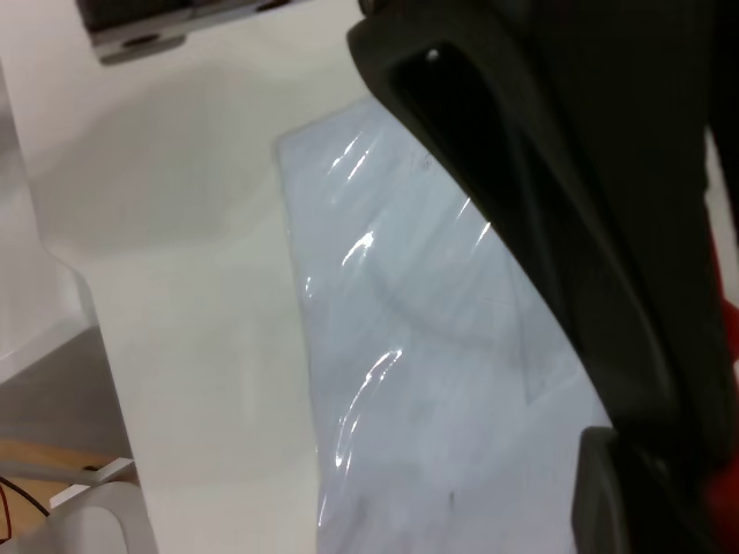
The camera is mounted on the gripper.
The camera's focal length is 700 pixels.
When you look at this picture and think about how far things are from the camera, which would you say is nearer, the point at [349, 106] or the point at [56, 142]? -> the point at [349, 106]
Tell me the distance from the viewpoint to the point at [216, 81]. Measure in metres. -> roughly 0.438 m
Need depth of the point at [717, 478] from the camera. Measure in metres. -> roughly 0.107 m
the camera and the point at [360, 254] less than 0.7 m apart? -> yep
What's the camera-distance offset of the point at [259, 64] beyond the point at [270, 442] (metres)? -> roughly 0.083 m
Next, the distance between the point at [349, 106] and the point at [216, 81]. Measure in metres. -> roughly 0.099 m
